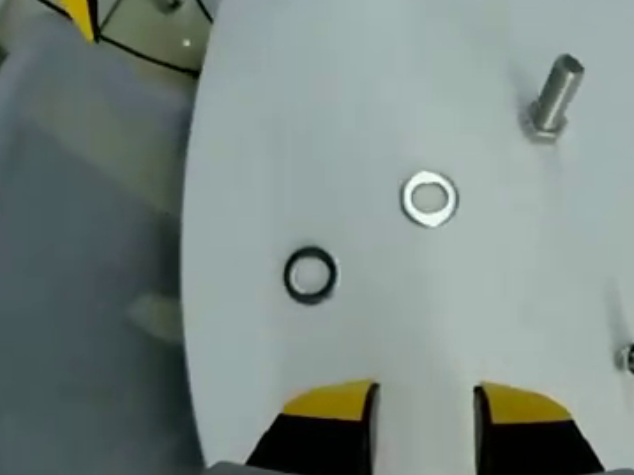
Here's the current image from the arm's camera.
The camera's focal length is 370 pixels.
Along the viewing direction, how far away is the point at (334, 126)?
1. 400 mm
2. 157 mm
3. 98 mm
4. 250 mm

4.

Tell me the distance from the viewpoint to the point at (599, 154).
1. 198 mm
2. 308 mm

1.

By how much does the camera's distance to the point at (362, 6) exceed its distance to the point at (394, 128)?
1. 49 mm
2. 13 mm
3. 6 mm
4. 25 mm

1.

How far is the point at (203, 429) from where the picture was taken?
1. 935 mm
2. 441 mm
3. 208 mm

3.

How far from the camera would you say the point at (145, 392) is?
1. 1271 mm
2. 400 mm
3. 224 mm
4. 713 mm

3.

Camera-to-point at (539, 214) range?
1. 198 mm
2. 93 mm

1.

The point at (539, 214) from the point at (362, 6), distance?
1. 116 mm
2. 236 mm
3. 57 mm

2.

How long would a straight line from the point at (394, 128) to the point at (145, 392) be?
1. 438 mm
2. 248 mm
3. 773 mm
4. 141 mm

2.

